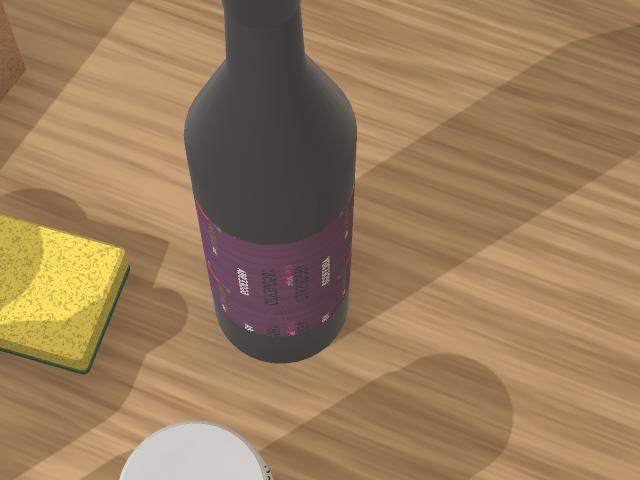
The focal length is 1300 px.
Pixel x=244, y=447 and pixel x=407, y=400 differ in depth, and the closer of them is pixel x=244, y=447.
In the real scene, pixel x=215, y=242 and pixel x=322, y=341 are separated by 12.7 centimetres, point to point.
In camera coordinates, pixel x=178, y=427 has a depth of 57.3 centimetres.
The depth of pixel x=322, y=341 is 71.3 centimetres.
